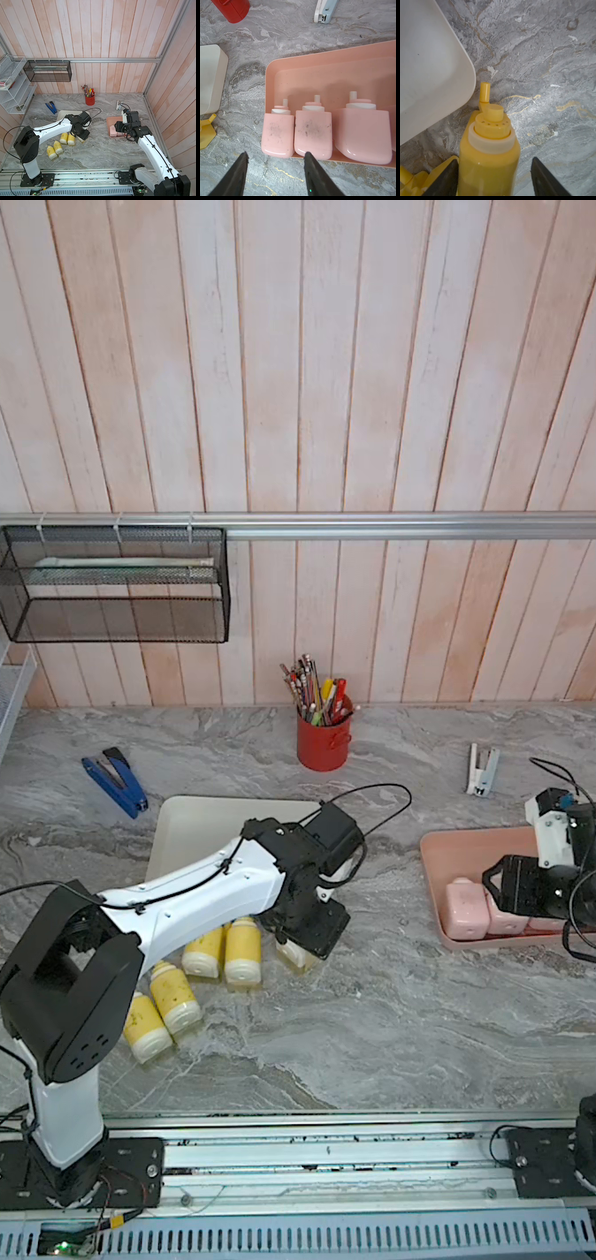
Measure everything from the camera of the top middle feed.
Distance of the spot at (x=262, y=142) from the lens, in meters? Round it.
0.17 meters

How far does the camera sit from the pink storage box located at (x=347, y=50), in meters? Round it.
0.23 meters

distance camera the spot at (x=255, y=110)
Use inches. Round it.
11 inches

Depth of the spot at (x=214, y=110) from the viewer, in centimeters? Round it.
26 centimeters

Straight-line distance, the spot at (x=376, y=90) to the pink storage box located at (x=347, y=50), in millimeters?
91 millimeters

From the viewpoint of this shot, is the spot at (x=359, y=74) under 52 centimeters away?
Yes

